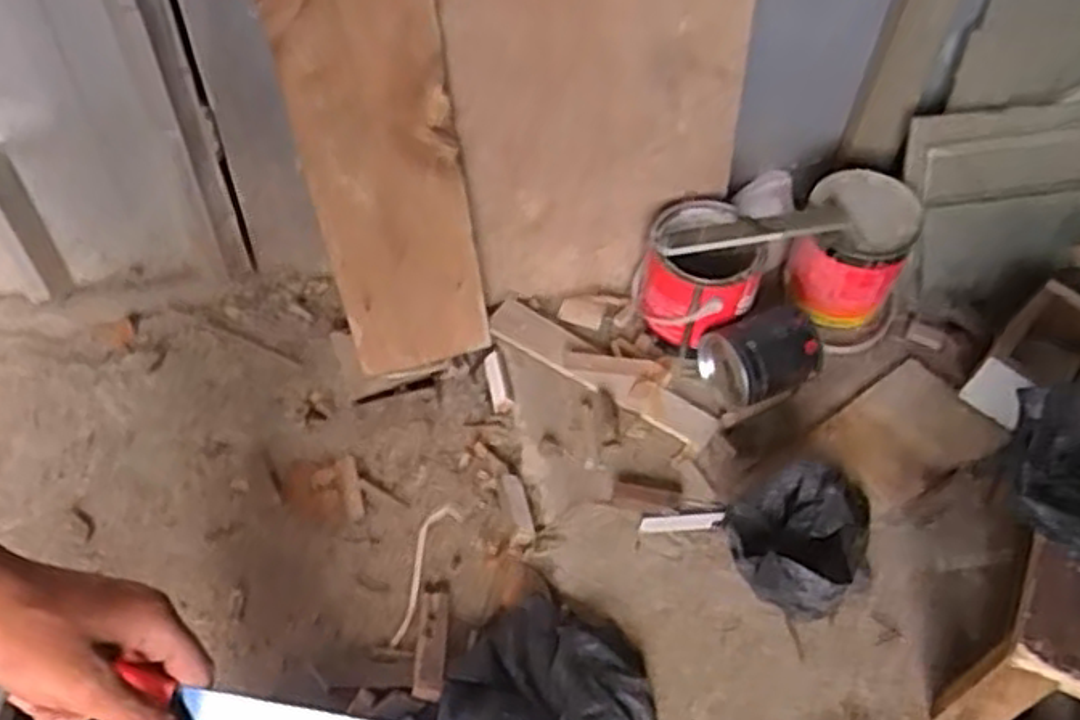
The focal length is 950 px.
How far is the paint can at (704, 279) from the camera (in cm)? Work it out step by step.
Edge pixels: (693, 197), (693, 349)
Actual size ≈ 20.6 cm
Size in pixels = 349 - 197 = 152 px
Distance = focal length * actual size / size in pixels = 950 * 20.6 / 152 = 128.8 cm
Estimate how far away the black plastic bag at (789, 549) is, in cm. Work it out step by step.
Edge pixels: (800, 459), (799, 621)
Actual size ≈ 18.6 cm
Size in pixels = sqrt((800 - 799)^2 + (621 - 459)^2) = 162 px
Distance = focal length * actual size / size in pixels = 950 * 18.6 / 162 = 109.1 cm
